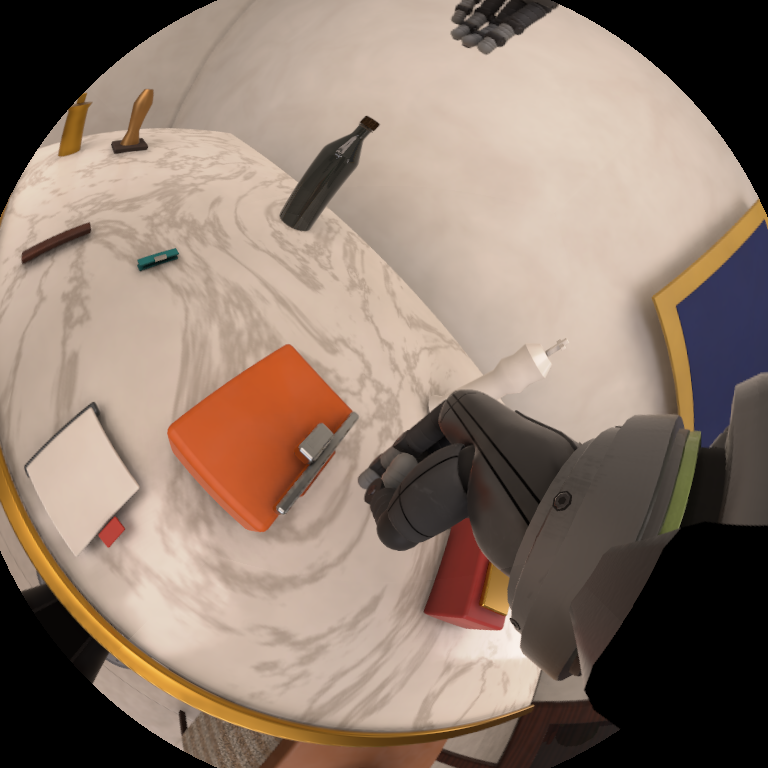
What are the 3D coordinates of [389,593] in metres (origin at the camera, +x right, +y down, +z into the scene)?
(0.006, 0.234, 0.214)

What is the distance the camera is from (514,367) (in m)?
0.326

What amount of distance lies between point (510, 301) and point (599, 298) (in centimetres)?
34.3

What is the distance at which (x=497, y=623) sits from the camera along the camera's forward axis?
19.6cm

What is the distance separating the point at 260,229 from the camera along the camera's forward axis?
367 millimetres

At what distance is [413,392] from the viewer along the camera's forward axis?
1.400ft

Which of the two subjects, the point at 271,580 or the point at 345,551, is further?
the point at 345,551

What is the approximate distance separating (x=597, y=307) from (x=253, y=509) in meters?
1.023

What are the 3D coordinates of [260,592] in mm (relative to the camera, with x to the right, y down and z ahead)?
(-104, 176, 143)

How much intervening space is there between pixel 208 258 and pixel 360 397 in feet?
0.986

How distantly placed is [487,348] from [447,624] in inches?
33.97

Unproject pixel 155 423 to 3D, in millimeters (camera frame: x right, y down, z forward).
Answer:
(-199, 34, 154)

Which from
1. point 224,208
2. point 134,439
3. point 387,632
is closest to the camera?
point 134,439

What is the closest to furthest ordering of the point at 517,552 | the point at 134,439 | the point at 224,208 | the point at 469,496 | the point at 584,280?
1. the point at 517,552
2. the point at 469,496
3. the point at 134,439
4. the point at 224,208
5. the point at 584,280

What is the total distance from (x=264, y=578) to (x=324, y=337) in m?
0.304

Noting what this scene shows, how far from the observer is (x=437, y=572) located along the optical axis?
264 mm

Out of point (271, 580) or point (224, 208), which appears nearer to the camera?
point (271, 580)

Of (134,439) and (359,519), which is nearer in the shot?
(134,439)

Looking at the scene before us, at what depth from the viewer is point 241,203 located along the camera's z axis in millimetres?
366

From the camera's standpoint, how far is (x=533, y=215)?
582 millimetres

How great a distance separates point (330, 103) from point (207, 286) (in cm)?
105.2

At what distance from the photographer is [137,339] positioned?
164mm

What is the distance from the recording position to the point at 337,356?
1.141ft
